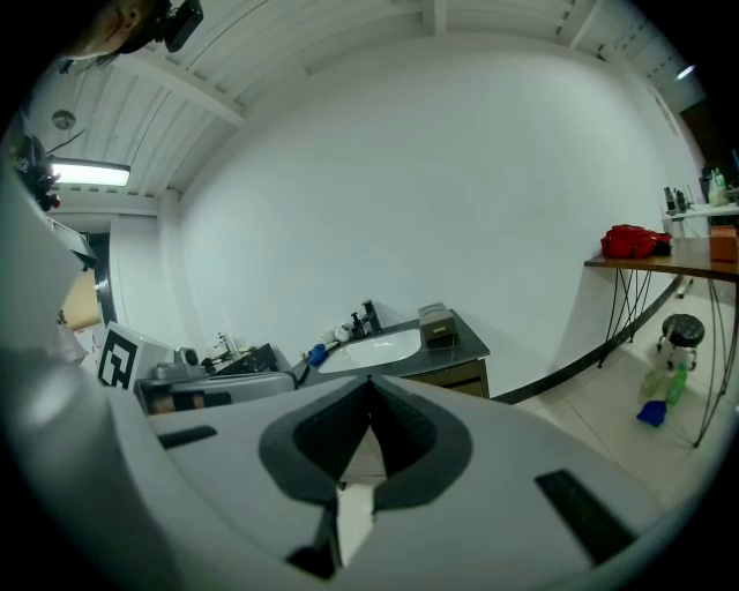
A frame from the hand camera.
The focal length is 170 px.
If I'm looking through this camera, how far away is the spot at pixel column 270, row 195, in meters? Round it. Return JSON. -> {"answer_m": 0.99}
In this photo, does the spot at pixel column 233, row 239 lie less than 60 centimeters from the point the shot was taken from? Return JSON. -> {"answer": false}
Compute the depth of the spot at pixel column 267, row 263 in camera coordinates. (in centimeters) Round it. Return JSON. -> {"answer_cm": 105}
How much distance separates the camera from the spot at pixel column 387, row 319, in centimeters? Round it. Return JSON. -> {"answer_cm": 93}
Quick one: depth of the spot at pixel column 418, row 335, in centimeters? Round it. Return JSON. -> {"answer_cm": 75}
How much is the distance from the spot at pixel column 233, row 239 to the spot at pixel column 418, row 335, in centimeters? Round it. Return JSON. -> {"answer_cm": 145}
